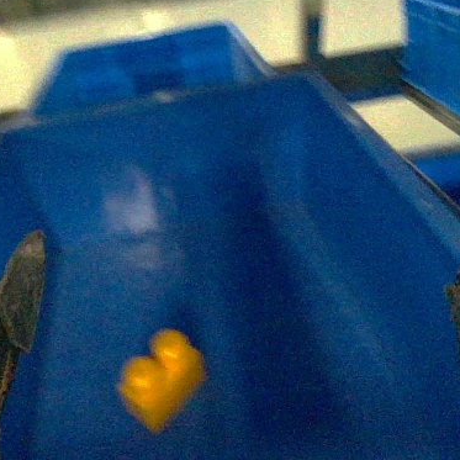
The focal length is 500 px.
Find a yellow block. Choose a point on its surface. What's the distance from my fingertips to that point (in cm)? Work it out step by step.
Where the fingertips would meet: pixel (238, 285), depth ≈ 10.0 cm
Yellow block: pixel (160, 375), depth ≈ 38.0 cm
Ahead = object depth - fingertip depth = 38.0 - 10.0 = 28.0 cm
Right of the fingertips ≈ -3.6 cm
Down from the fingertips ≈ 13.3 cm
Straight-line distance = sqrt(ahead^2 + right^2 + down^2) = sqrt(28.0^2 + (-3.6)^2 + 13.3^2) = 31.2 cm
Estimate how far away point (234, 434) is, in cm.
38.8
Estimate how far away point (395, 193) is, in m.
0.343
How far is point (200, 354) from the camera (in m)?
0.454
